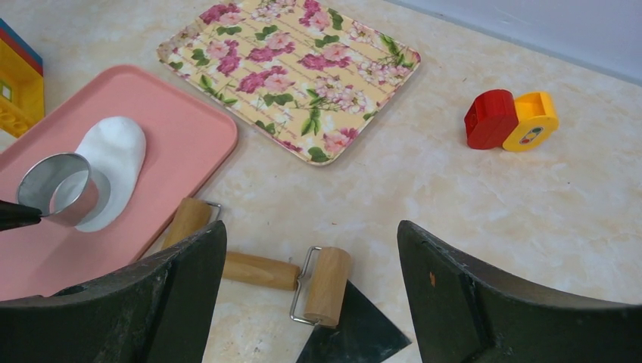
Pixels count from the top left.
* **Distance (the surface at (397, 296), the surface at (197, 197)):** 0.228 m
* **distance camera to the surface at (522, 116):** 0.318 m
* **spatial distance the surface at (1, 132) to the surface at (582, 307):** 0.562 m
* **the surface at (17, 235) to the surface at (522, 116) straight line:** 0.526 m
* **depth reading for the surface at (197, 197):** 0.351 m
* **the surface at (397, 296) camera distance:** 0.300 m
